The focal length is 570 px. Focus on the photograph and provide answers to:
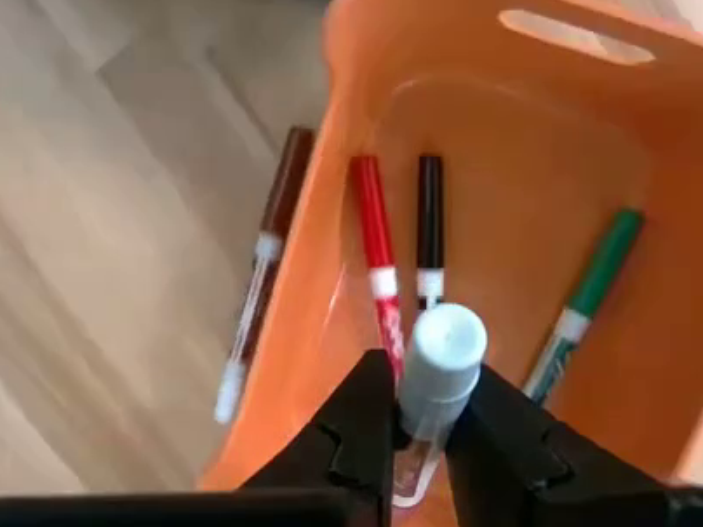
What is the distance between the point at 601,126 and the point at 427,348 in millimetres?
189

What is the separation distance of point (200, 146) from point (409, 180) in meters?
0.092

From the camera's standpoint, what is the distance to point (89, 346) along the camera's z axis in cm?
26.8

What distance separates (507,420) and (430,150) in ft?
0.574

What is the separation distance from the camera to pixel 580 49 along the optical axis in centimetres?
17.6

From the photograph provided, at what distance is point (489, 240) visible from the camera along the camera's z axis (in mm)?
238

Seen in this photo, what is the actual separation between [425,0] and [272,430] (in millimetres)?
172

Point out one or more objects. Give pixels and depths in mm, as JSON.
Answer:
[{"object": "marker", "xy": [435, 374], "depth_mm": 72}]

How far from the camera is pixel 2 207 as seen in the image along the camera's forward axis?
262 mm

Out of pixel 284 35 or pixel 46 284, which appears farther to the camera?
pixel 46 284

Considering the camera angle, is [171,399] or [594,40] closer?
[594,40]

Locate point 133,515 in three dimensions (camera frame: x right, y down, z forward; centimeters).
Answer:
(-1.4, 1.6, 3.5)

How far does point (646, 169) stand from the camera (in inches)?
8.76

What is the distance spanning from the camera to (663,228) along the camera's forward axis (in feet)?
0.696

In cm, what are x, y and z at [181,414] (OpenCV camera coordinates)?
(-8.0, 7.2, 26.8)

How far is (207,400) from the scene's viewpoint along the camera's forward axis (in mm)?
266

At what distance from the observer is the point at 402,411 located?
84mm

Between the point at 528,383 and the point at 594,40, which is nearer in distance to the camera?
the point at 594,40
